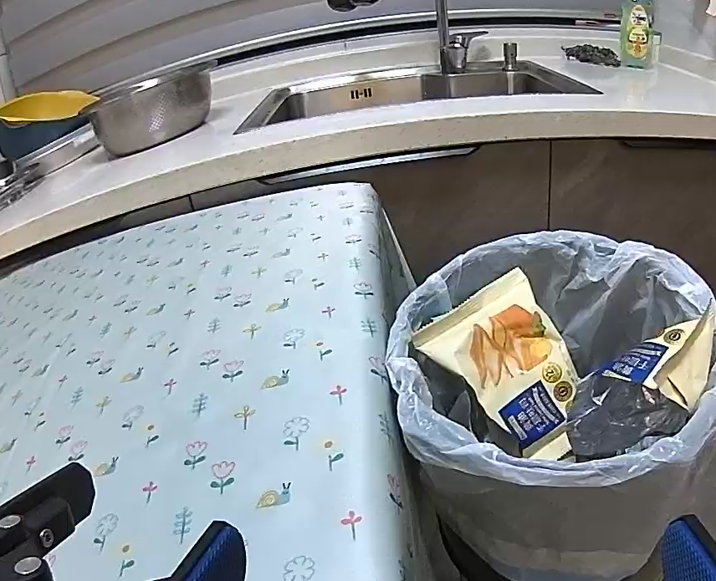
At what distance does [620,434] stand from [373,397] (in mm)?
171

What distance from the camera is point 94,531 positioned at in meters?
0.265

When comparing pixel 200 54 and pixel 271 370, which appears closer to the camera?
pixel 271 370

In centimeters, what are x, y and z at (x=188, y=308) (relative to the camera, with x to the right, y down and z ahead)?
(-15.7, 1.2, 46.4)

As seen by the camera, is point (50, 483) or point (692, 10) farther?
point (692, 10)

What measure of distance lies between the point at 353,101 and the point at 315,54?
6.88 inches

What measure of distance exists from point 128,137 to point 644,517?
92.1 cm

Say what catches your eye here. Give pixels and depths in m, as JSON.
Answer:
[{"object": "lined bin", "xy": [561, 356], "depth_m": 0.374}]

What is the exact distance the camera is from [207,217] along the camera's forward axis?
2.179 feet

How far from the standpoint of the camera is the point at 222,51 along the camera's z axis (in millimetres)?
1140

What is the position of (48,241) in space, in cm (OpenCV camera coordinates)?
(-49.1, -9.8, 71.3)

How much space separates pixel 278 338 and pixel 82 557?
0.697 ft

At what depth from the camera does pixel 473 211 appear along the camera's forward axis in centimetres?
72.7

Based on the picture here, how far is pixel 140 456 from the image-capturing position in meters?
0.312

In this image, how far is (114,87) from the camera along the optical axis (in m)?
1.156

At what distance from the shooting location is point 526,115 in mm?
641

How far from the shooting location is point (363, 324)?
1.266ft

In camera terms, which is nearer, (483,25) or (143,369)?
(143,369)
